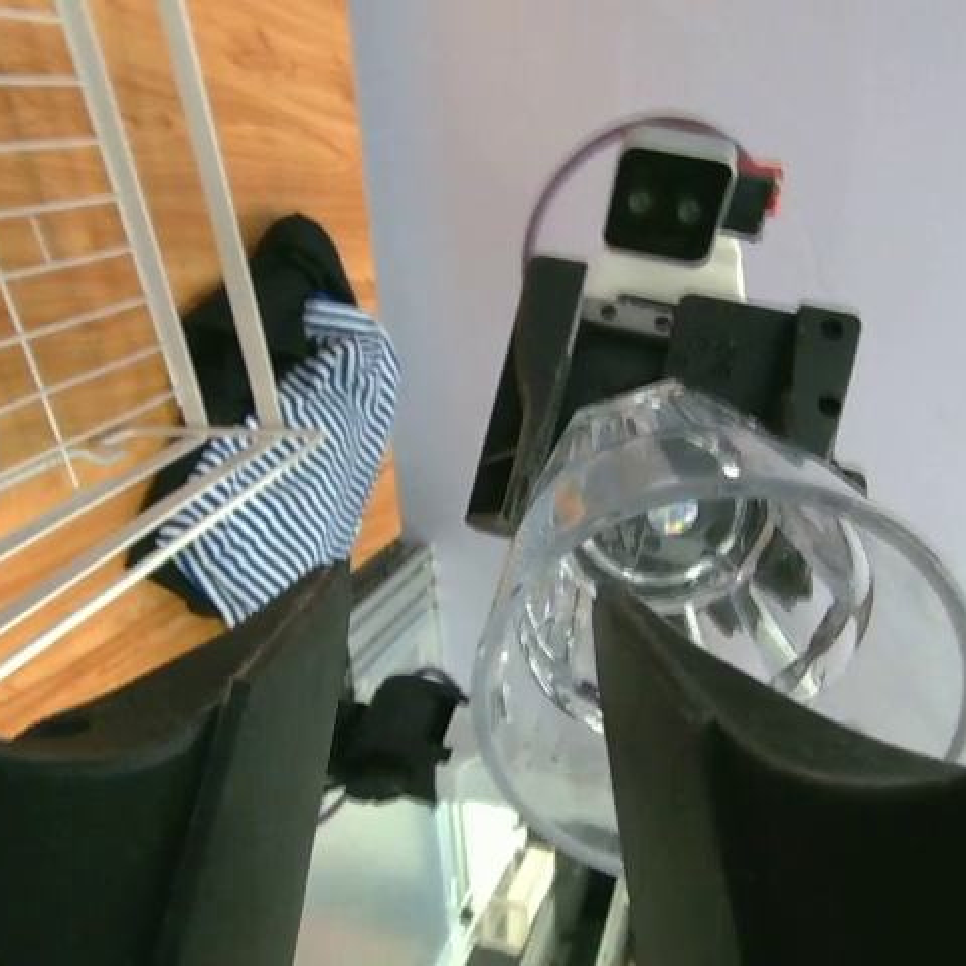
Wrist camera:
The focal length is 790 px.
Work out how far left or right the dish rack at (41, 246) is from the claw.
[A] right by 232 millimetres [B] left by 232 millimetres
[B] left by 232 millimetres
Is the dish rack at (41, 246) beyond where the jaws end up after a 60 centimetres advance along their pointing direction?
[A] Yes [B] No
[B] No
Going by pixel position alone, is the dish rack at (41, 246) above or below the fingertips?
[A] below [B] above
[B] above
